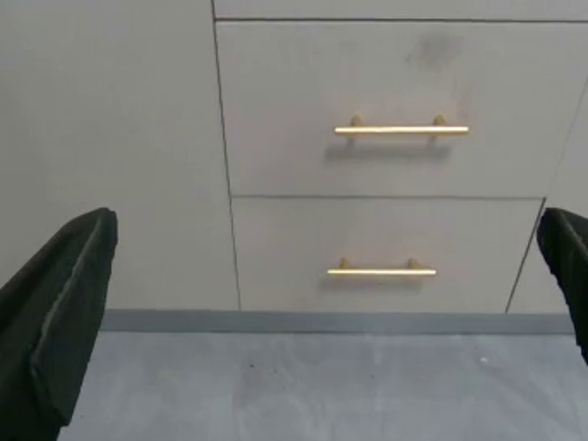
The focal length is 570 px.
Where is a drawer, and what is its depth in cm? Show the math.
Pixel: (299, 234)
Opposite edges: (237, 255), (521, 255)
Size in the image = 521 − 237 = 284 px
True size ≈ 40.3 cm
Distance from the camera = focal length × true size ÷ size in the image = 570 × 40.3 ÷ 284 = 80.9 cm
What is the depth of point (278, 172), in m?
0.714
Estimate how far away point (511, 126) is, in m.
0.656
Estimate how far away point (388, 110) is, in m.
0.650
